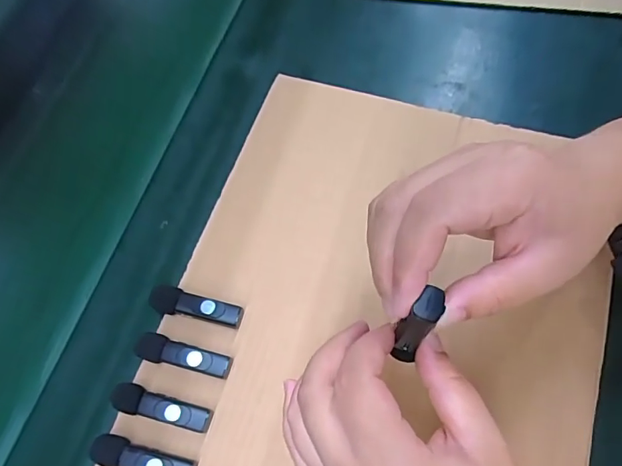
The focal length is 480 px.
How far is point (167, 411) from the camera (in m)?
0.301
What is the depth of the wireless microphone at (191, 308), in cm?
33.3
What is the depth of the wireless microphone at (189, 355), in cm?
32.1
